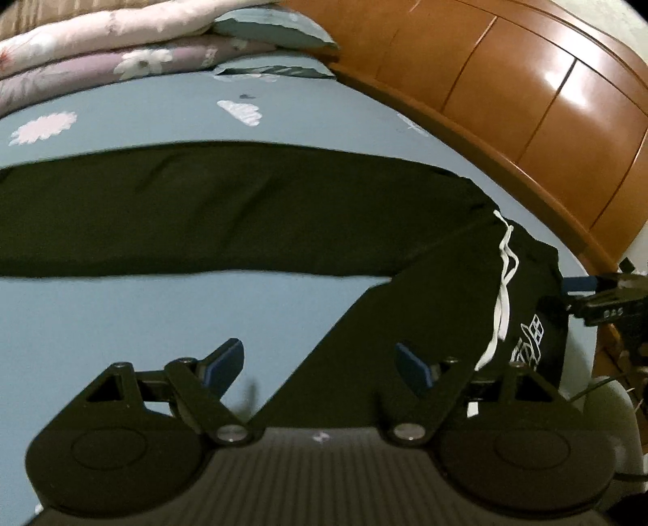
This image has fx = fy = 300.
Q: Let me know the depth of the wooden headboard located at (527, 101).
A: 54.8 cm.
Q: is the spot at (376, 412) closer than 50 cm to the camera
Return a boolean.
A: True
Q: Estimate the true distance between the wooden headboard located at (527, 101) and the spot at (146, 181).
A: 85.2 cm.
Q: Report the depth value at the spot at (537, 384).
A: 7.3 cm.
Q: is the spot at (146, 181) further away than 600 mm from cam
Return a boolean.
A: False
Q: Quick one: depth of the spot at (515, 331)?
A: 31.4 cm.
